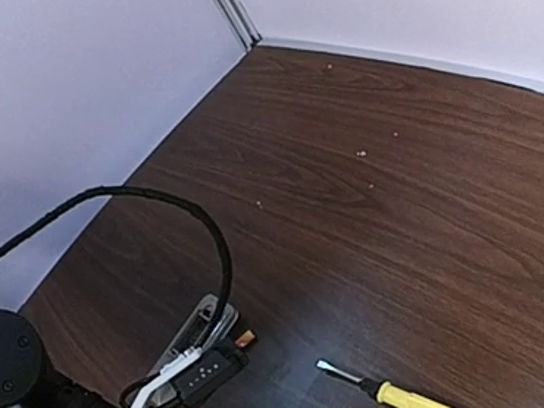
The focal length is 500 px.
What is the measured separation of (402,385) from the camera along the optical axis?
403mm

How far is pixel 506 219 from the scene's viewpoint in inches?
18.11

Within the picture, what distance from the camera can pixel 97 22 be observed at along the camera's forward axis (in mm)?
740

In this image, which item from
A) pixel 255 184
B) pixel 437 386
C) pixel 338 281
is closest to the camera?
pixel 437 386

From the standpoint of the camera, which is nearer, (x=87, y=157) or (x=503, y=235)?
(x=503, y=235)

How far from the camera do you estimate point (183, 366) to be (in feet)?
1.012

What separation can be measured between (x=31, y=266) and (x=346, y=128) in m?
0.530

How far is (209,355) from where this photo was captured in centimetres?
31.3

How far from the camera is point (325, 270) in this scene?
515 mm

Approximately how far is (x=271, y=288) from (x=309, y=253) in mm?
57

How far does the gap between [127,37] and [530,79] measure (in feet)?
2.030

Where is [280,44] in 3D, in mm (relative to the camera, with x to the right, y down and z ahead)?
(14, -286, 865)

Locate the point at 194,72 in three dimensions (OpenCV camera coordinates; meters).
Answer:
(-0.142, -0.245, 0.898)

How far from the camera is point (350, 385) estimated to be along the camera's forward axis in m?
0.424

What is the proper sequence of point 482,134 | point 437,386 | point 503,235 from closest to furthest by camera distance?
point 437,386 → point 503,235 → point 482,134

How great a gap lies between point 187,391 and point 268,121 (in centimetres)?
48.7

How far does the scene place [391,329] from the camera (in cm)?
44.1

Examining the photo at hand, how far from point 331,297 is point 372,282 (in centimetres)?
4.4

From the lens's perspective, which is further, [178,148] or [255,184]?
[178,148]

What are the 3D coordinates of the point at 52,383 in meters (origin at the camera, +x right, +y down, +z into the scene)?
(-0.138, 0.109, 0.276)

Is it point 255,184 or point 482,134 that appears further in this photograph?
point 255,184

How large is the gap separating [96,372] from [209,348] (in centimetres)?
32.0

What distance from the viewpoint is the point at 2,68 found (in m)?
0.654
